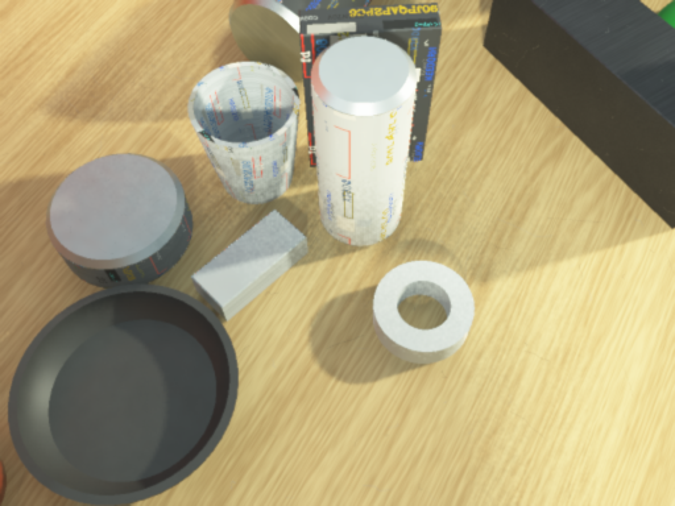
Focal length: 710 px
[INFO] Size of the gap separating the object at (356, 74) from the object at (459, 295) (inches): 1.1
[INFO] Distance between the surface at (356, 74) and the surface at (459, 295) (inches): 5.7
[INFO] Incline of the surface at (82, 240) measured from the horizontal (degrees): 0
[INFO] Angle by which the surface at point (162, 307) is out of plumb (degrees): 34
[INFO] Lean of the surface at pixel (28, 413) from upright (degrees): 29
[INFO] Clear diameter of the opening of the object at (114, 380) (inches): 4.6
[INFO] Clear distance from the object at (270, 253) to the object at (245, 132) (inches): 0.7
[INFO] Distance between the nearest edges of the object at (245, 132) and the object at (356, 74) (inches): 0.7
